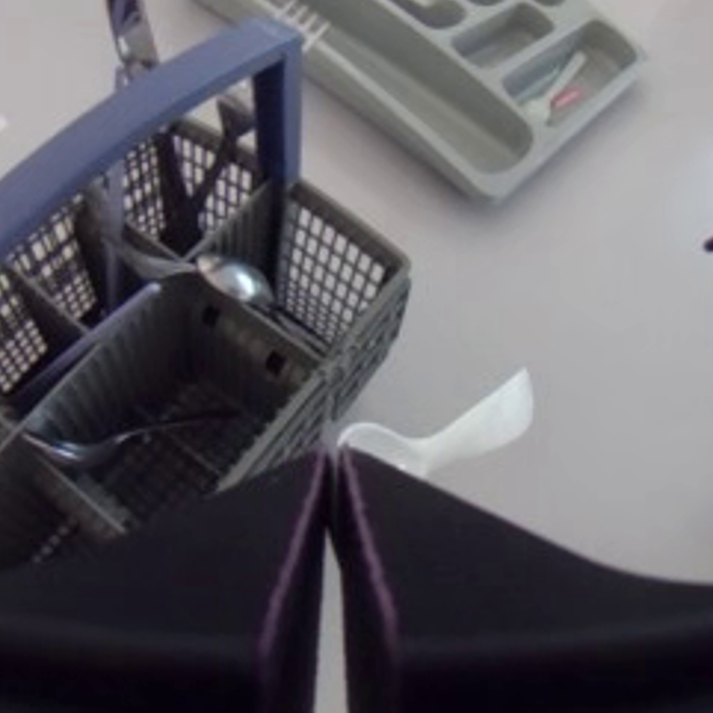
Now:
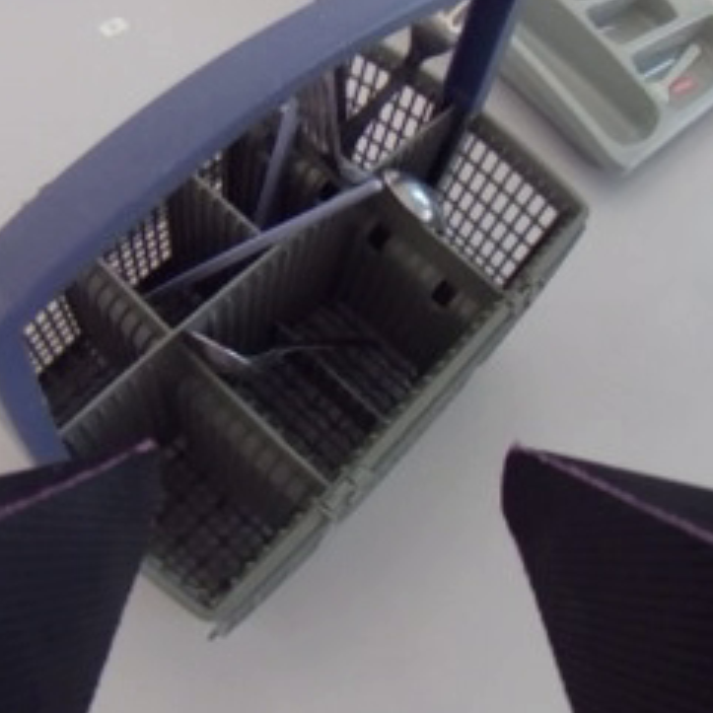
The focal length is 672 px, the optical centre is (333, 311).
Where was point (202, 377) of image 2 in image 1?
[47, 470]
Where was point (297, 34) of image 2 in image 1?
[22, 179]
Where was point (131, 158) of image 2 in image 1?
out of view
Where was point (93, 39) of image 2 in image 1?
out of view
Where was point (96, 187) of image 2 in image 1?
out of view
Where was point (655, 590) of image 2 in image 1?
on the gripper
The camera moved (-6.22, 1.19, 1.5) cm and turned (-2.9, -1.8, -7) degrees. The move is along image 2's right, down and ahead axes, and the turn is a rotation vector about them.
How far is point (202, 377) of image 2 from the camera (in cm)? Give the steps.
In image 1: (47, 470)
Lens distortion: too large to triangulate
Estimated depth ≈ 22.5 cm
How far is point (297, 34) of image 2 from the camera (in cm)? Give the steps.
In image 1: (22, 179)
Lens distortion: too large to triangulate
Estimated depth ≈ 14.4 cm
